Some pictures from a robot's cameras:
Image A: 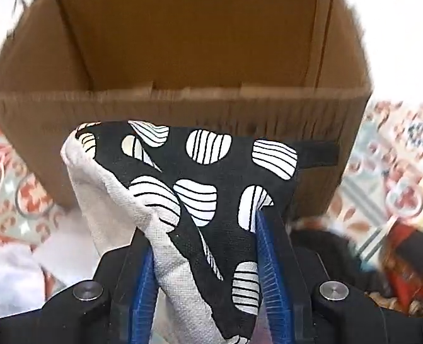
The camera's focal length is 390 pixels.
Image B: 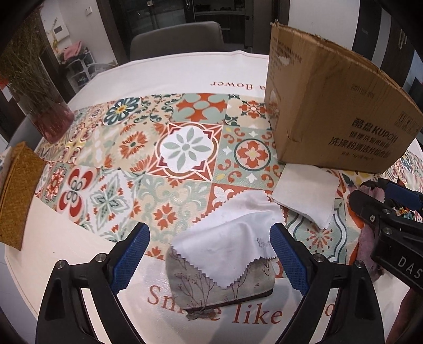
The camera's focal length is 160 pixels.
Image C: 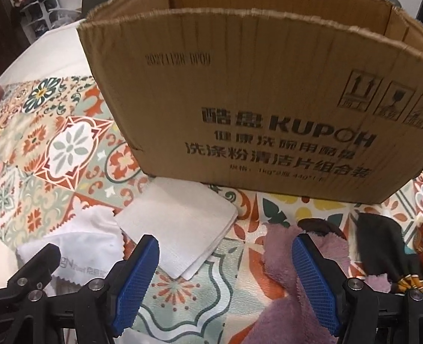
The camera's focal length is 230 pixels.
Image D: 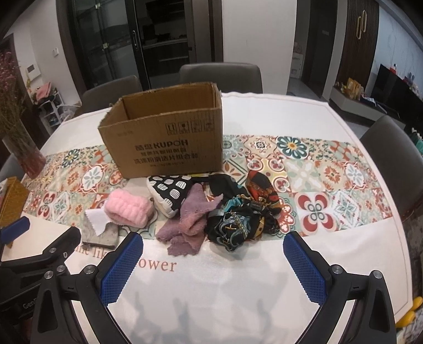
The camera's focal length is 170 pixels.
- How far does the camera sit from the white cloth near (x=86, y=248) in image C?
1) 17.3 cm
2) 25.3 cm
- 1
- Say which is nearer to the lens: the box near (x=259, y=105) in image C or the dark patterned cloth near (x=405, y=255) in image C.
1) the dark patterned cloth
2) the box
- 2
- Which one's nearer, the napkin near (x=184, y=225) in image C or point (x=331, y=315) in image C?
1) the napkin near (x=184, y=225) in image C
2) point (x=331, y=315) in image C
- 2
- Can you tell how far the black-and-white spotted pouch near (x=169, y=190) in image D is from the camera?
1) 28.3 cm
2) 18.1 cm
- 1
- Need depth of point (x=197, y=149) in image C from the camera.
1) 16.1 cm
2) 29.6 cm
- 1
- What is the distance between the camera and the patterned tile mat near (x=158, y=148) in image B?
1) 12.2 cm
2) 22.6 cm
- 2
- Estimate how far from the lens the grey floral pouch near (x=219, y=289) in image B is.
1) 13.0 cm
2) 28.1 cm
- 1
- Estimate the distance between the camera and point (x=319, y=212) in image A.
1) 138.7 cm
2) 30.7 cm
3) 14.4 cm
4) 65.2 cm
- 2
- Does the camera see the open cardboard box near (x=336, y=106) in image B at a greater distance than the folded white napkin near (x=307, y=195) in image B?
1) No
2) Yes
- 1
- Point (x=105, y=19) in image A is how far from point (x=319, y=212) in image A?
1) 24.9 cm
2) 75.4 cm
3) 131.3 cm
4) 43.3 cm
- 1
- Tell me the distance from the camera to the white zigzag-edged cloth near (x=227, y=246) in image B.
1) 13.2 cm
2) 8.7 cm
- 1
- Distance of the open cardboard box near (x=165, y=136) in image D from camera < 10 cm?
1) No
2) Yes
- 1
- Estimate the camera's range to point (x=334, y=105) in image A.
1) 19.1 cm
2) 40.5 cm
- 1
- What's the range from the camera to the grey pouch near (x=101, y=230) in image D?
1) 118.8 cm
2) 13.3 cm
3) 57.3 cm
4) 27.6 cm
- 4
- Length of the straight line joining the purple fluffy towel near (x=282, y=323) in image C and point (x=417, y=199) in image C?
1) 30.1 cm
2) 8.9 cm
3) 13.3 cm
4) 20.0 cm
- 4
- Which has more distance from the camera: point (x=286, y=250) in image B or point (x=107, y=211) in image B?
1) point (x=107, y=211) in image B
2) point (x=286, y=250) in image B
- 1
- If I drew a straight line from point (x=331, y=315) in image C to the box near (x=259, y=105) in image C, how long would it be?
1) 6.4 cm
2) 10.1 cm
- 2
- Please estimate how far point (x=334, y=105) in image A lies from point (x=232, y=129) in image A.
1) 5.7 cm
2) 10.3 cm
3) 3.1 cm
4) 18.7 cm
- 1
